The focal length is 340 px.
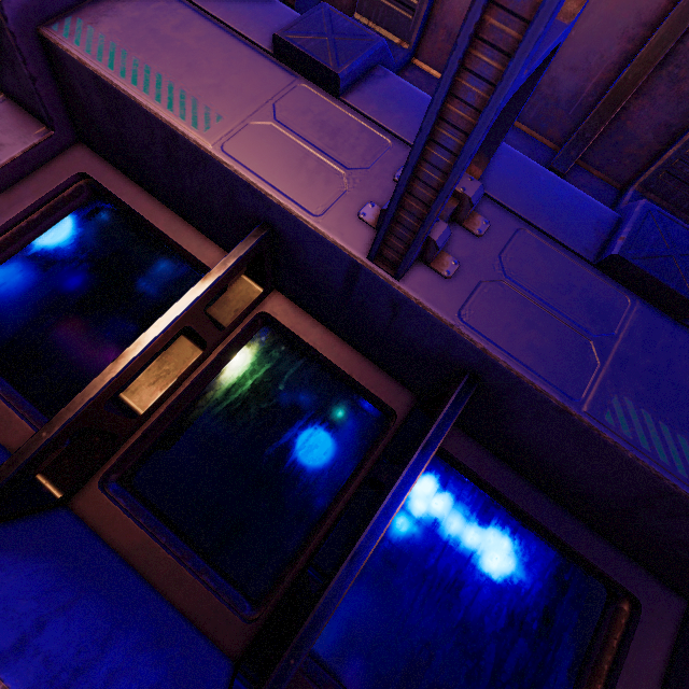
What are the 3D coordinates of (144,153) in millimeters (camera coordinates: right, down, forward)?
(-1053, -1008, 1816)

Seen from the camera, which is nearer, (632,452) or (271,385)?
(632,452)

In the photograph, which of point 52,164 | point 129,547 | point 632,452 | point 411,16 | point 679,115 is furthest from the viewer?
point 52,164

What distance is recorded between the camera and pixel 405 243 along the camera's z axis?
1297 millimetres

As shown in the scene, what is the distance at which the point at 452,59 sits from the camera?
0.82 m

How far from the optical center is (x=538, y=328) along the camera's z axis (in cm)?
141

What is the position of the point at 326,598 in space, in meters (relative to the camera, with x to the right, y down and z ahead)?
(-0.06, 0.86, 1.17)

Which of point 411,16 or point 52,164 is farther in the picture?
point 52,164

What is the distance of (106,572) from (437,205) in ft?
6.12

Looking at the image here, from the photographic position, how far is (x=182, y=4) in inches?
71.3

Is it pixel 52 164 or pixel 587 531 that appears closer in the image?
pixel 587 531

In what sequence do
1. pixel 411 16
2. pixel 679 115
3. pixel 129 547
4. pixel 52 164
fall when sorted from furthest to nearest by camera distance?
pixel 52 164 > pixel 411 16 > pixel 679 115 > pixel 129 547

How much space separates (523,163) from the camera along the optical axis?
1668 millimetres

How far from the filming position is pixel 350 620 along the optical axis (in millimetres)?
1638

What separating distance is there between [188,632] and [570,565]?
1.85m

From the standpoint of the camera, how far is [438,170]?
104cm

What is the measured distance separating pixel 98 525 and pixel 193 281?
4.35 ft

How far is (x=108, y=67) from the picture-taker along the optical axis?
64.2 inches

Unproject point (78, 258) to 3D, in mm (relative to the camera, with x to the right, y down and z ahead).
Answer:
(-1604, -515, 2074)

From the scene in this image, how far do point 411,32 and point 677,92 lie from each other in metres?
1.34

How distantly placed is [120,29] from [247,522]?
8.32 ft

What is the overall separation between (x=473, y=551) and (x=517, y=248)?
4.99 feet

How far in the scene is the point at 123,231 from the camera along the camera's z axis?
2.16 metres
